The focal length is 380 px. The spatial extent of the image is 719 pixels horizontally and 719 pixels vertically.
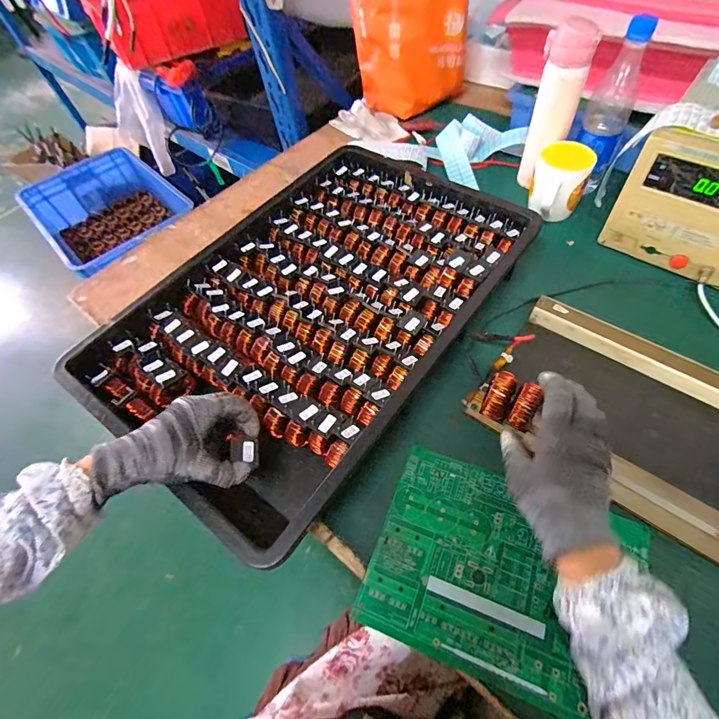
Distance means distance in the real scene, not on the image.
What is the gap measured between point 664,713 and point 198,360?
0.523m

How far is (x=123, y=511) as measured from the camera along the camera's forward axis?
1134 millimetres

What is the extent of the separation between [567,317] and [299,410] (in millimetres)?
362

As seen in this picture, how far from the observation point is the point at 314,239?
0.583 metres

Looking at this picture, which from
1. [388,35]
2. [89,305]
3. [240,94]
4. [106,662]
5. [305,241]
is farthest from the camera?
[240,94]

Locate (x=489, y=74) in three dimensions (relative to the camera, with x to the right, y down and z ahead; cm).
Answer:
(30.3, -64.9, 86.6)

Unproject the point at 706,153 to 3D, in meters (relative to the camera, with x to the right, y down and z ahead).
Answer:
(0.409, -0.242, 0.422)

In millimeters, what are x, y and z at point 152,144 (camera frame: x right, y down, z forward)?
(-685, -721, 1365)

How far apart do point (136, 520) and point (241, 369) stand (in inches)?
36.74

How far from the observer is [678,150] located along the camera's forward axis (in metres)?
0.436

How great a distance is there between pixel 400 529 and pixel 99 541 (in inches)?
43.31

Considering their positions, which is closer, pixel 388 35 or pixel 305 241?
pixel 305 241

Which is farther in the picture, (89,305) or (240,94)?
(240,94)

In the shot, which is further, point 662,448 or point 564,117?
point 564,117

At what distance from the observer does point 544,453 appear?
0.989 feet

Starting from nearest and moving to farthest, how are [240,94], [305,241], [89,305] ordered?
[305,241] → [89,305] → [240,94]

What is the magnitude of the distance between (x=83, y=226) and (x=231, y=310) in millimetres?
1454

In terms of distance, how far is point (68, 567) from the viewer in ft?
3.570

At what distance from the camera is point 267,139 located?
3.964ft

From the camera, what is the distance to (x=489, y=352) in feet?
1.578

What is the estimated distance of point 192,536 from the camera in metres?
1.087

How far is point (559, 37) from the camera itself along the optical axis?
51.3 cm

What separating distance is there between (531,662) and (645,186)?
1.889 feet
